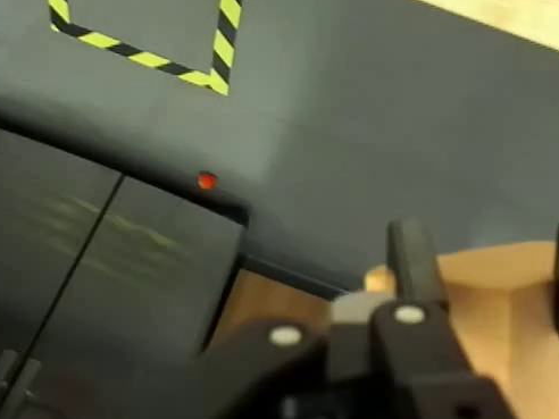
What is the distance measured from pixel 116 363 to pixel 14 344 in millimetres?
267

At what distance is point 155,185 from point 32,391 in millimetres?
728

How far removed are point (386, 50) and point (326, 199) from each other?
63.3cm

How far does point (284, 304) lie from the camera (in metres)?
2.651

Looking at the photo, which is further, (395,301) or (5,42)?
(5,42)

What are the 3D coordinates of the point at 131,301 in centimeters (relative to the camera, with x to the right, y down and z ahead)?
(-41.3, 25.9, 240.4)

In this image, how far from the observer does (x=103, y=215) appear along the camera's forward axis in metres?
2.510

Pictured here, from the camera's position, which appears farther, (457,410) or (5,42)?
(5,42)

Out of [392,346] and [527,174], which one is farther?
[527,174]

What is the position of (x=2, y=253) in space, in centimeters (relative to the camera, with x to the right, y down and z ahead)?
(-76.1, 12.1, 239.1)

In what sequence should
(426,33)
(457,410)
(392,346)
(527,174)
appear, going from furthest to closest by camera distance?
(527,174) → (426,33) → (392,346) → (457,410)

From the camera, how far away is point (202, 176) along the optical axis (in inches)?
99.87

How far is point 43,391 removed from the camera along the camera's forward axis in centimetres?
223.2

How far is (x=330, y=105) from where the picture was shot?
6.937 ft

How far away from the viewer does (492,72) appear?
1858 millimetres

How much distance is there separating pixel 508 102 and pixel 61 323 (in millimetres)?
1321

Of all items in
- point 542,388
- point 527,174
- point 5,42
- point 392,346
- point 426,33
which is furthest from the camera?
point 5,42

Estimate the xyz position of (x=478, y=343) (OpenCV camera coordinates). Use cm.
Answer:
(3.9, 2.6, 16.0)

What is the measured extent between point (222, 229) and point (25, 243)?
0.559 metres

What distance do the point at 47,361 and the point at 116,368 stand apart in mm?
178

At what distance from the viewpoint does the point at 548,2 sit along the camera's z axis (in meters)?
0.510

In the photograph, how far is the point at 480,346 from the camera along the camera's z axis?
16.0cm

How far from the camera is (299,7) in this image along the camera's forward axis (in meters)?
1.897
